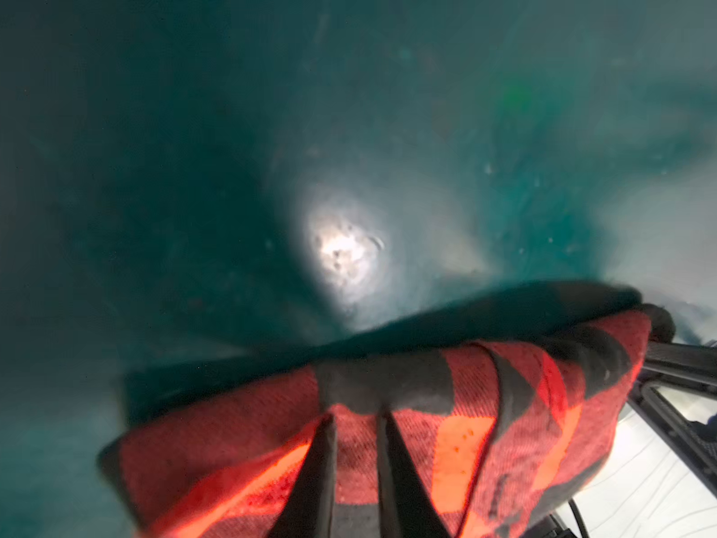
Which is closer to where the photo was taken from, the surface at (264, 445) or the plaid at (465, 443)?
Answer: the surface at (264, 445)
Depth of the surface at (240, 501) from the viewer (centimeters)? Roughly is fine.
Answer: ~8 cm
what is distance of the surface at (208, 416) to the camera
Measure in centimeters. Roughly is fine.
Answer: ~8 cm
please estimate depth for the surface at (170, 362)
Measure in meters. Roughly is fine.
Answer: ~0.07 m
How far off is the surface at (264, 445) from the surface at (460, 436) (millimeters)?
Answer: ~63 mm
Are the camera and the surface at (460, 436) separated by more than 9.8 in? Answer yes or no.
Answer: no
